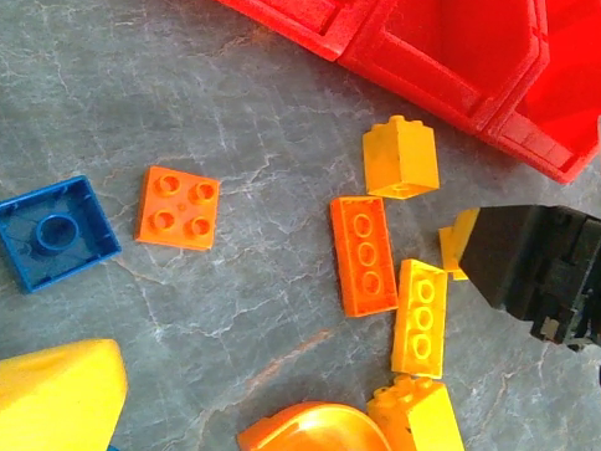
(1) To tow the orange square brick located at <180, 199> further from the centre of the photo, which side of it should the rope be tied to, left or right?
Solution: left
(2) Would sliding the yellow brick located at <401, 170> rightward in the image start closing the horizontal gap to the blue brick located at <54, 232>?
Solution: no
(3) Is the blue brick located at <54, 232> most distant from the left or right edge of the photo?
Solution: right
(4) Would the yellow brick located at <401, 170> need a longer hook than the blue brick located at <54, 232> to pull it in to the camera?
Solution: yes
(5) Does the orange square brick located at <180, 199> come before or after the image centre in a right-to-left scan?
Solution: after
